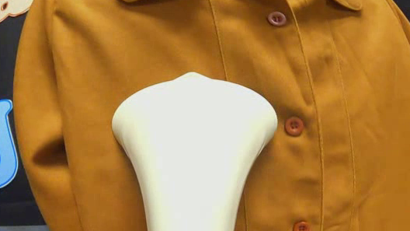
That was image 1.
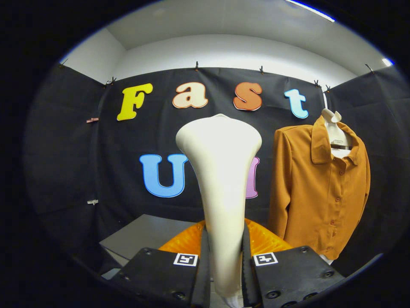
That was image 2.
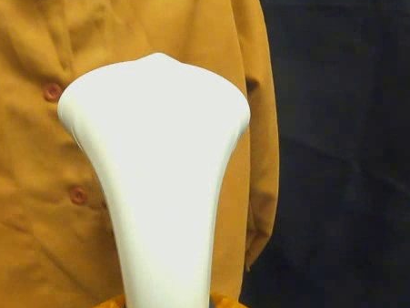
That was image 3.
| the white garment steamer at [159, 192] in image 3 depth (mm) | 116 |
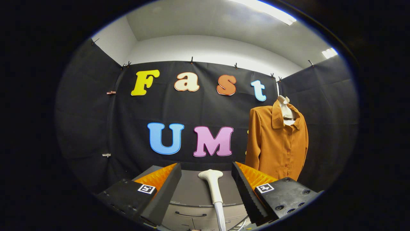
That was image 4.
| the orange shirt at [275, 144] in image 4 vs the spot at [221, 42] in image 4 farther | spot at [221, 42] in image 4 |
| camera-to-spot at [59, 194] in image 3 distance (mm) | 224 |
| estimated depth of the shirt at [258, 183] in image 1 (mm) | 196 |
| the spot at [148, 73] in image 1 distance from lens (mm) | 196 |
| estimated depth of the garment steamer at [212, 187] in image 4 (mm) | 303 |
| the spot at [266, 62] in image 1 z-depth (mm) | 203 |
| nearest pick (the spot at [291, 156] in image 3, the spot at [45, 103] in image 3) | spot at [45, 103] in image 3 |
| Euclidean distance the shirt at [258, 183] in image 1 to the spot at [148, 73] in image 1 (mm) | 133 |
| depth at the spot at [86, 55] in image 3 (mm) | 215 |
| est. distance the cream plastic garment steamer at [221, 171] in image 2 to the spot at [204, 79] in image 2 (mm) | 1040 |
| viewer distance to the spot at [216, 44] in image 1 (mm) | 202 |
